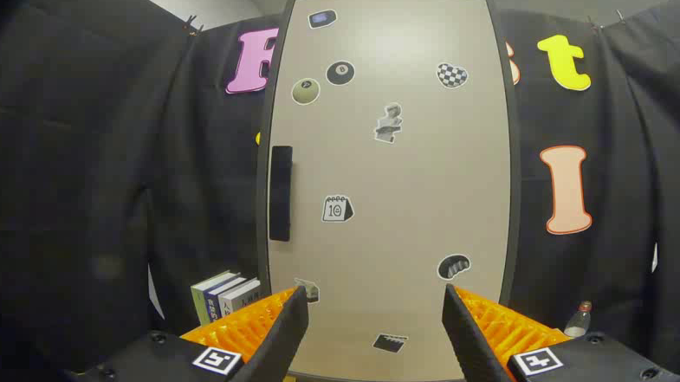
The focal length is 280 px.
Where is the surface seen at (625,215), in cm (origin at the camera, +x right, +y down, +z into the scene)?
(88.6, 10.6, 54.8)

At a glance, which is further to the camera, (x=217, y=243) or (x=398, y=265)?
(x=217, y=243)

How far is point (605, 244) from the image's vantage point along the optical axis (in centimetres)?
60.4

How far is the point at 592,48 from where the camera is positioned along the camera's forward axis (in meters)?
0.592

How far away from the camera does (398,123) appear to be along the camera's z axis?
1.208ft

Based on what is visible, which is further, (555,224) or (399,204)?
(555,224)

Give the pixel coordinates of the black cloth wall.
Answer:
(106, 203)

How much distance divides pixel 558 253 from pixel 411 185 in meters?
0.750

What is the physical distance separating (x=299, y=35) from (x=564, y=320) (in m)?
1.253

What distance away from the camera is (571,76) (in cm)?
65.5

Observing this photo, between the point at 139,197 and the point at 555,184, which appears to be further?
the point at 139,197

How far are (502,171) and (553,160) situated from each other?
1.917 ft

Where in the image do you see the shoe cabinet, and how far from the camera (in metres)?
[390, 184], 0.373 metres

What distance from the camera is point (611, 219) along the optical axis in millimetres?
597

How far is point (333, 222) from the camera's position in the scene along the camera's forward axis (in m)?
0.390

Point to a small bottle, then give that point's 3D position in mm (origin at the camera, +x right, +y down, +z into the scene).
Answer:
(578,321), at (591, 409, 461)

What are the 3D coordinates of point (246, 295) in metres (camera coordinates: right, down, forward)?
(-0.229, 0.283, 0.610)

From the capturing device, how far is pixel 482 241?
1.135 feet

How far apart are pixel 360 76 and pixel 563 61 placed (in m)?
0.855

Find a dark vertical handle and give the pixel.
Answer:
(280, 194)

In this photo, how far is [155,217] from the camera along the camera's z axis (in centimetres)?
99.5
